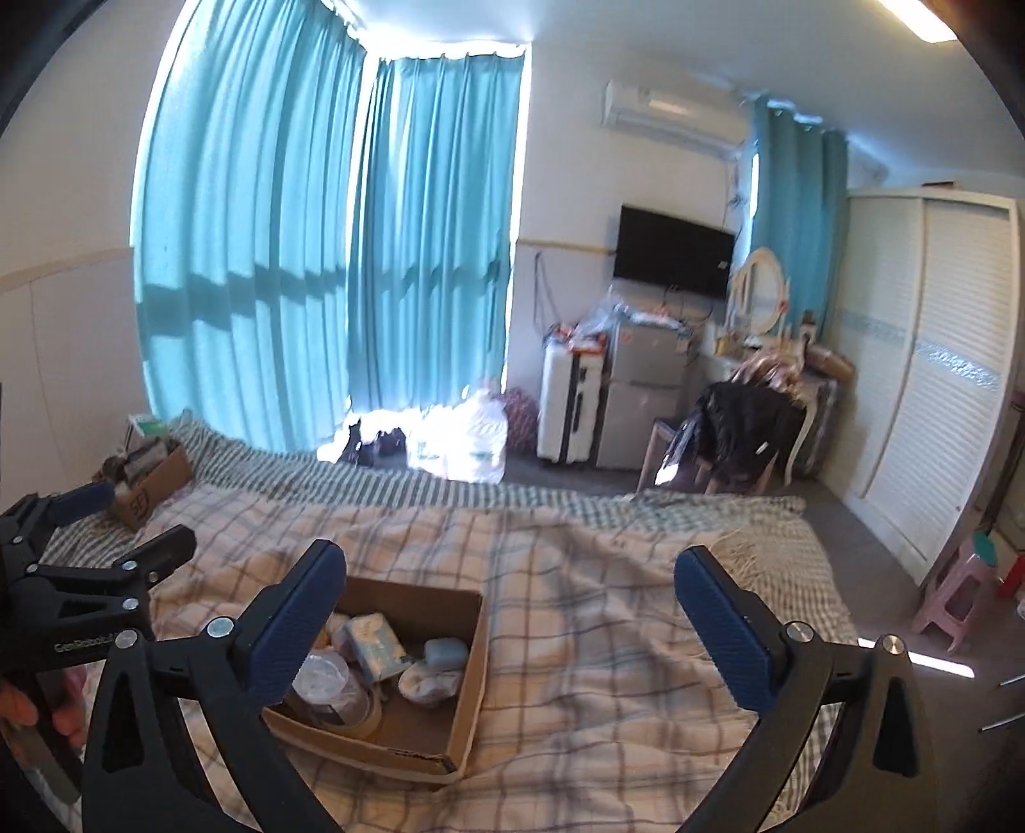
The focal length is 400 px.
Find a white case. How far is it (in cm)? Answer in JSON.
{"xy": [571, 383], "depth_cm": 189.5}
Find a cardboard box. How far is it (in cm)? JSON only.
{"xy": [418, 744], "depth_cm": 29.4}
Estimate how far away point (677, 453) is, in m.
1.303
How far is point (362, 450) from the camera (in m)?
1.983
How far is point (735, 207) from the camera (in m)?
1.830
